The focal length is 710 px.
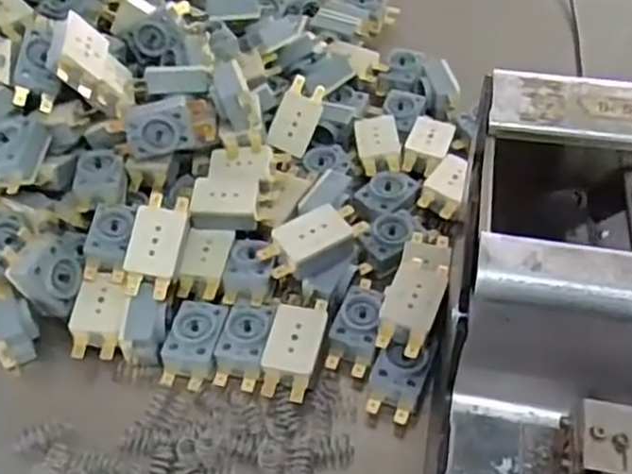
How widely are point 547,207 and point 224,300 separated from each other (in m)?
0.175

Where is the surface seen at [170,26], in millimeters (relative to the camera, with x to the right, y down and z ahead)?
(-96, -138, 464)

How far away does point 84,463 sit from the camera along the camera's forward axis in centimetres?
33.0

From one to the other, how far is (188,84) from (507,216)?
8.78 inches

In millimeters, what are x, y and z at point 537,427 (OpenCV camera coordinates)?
(81, 70, 259)

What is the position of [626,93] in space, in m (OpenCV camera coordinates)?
(0.127, -0.058, 0.288)

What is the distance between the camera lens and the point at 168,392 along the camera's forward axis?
14.16 inches

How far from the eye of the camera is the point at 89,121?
0.425 metres

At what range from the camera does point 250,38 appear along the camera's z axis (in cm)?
49.3

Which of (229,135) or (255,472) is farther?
(229,135)

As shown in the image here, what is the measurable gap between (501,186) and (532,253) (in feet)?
0.307

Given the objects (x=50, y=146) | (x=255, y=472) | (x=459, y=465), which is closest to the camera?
(x=459, y=465)

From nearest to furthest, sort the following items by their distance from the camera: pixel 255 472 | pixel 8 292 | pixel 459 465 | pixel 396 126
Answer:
pixel 459 465
pixel 255 472
pixel 8 292
pixel 396 126

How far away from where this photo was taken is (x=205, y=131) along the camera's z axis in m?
0.432

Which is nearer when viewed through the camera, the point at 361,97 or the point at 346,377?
the point at 346,377

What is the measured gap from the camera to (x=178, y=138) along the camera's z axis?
41.5 centimetres

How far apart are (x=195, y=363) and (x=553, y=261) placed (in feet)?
0.655

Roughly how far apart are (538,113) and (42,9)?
37.6 centimetres

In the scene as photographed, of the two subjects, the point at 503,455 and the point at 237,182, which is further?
the point at 237,182

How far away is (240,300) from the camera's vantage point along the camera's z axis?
0.383 m

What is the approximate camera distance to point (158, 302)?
1.229 feet

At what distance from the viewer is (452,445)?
0.257 meters

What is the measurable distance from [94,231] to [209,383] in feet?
0.351
